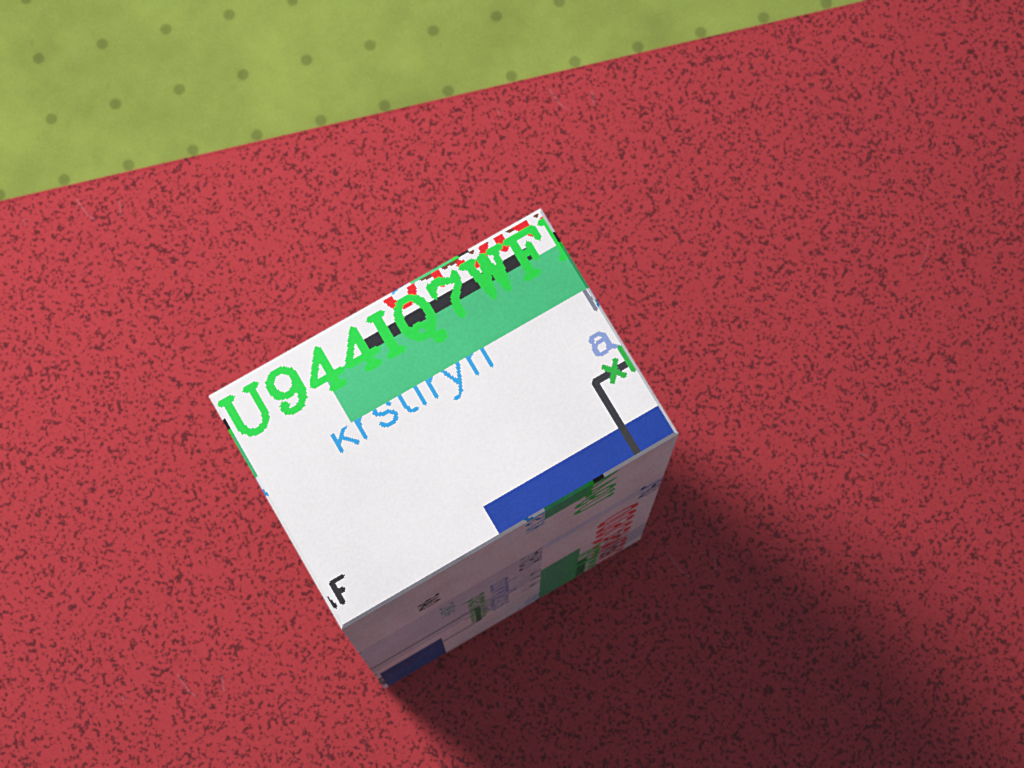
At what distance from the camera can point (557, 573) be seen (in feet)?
2.26

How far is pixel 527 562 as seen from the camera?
24.60 inches

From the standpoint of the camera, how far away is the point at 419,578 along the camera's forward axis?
1.798 feet

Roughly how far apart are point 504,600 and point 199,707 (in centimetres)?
11.0

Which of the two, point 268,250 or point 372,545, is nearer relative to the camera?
point 372,545

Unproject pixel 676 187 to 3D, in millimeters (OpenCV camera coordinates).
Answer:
(53, -64, 755)

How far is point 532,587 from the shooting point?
0.69 m

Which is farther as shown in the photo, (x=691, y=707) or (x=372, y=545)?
(x=691, y=707)

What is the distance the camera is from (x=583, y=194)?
75.4 cm

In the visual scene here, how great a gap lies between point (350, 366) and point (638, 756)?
0.699ft

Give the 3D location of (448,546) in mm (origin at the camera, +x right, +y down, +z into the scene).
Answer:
(-15, 38, 549)

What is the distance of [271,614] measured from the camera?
2.384ft

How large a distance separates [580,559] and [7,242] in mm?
217

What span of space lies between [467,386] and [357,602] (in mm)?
58

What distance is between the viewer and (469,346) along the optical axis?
559 mm

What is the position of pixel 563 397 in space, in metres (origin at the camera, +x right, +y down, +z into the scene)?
(0.012, 0.003, 0.557)

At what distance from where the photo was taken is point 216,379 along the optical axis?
74.2 centimetres

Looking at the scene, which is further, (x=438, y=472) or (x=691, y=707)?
(x=691, y=707)

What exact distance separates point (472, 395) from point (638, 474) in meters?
0.05

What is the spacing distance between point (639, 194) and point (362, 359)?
0.22m

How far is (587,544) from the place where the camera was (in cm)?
66.4
